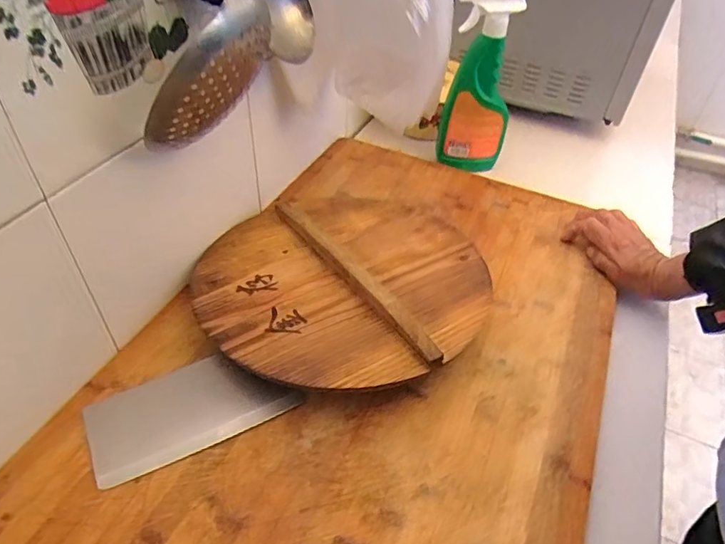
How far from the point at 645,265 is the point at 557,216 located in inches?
5.49

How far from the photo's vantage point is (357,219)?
63.2 centimetres

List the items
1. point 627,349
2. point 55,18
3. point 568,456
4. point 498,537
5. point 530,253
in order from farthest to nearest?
1. point 530,253
2. point 627,349
3. point 568,456
4. point 498,537
5. point 55,18

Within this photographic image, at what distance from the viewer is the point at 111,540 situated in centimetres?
38.6

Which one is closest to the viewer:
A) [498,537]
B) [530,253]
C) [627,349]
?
[498,537]

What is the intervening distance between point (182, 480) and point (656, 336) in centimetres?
50.8

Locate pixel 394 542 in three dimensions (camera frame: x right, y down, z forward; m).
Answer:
(0.025, 0.207, 0.392)

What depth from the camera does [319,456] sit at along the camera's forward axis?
17.26 inches

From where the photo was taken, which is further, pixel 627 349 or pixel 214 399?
pixel 627 349

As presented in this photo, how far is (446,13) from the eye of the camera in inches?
20.86

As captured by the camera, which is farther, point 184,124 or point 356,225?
point 356,225

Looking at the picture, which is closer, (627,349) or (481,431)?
(481,431)

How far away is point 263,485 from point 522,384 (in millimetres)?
258

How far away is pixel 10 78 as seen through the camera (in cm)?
33.6

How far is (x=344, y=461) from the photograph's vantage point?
437 mm

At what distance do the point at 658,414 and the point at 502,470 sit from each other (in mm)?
190

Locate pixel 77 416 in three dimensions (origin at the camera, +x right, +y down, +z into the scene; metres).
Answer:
(-0.250, 0.127, 0.453)

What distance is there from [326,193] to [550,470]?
1.406ft

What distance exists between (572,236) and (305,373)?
0.404 m

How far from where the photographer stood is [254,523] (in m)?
0.397

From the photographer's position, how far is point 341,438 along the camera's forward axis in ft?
1.481

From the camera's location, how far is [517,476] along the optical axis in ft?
1.413

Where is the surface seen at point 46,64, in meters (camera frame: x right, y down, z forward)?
(-0.217, -0.143, 0.353)
